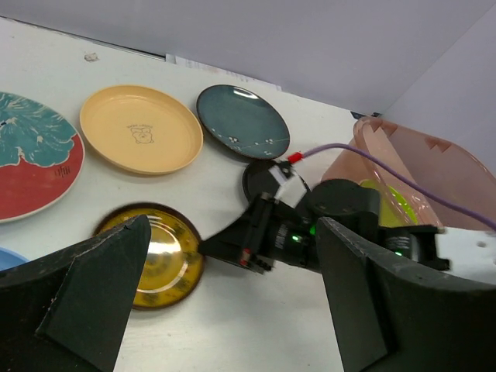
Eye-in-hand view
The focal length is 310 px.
end effector lateral offset to the yellow plate near (140, 128) (millimeters) = left: 174
the yellow plate near (140, 128) distance along gripper axis (millimeters) = 333
